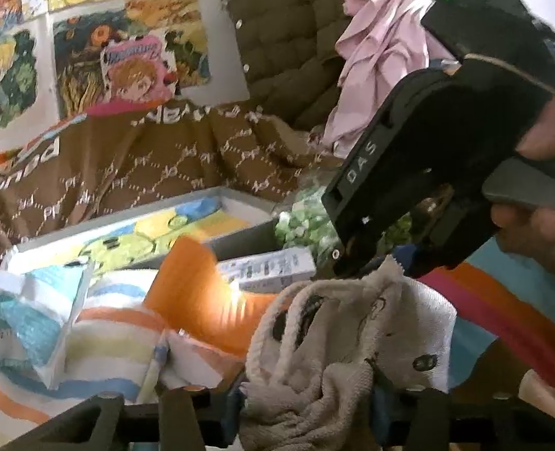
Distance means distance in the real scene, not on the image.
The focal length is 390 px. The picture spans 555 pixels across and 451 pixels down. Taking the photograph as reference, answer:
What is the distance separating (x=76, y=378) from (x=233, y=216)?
425 millimetres

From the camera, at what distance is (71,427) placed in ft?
0.248

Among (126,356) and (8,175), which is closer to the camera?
(126,356)

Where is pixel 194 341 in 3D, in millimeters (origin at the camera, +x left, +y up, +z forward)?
(43, -58, 192)

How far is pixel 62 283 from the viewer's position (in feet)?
0.619

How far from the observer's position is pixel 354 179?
17.8 cm

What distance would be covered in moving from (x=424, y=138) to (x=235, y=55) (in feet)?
4.298

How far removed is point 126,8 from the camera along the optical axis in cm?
112.4

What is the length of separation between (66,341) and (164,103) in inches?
32.81

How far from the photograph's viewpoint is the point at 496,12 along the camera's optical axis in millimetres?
139

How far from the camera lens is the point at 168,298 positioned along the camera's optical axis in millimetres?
203

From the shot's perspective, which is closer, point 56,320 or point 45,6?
point 56,320

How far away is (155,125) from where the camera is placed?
0.833 m

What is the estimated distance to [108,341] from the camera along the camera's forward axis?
0.617 feet

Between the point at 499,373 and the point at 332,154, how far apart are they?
52.7 centimetres

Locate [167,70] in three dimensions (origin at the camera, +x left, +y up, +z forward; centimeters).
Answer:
(37.5, 53.5, 123.3)

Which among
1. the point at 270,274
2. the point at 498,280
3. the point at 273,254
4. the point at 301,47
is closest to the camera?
the point at 498,280

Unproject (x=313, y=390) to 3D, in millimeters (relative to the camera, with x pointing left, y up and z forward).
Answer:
(-11, -54, 120)

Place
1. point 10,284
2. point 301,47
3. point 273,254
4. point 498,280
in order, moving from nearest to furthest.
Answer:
1. point 10,284
2. point 498,280
3. point 273,254
4. point 301,47

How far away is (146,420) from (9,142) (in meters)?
1.347

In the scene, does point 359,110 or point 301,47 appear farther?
point 301,47

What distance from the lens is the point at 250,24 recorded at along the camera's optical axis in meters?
1.012

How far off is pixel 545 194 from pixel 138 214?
0.561 meters
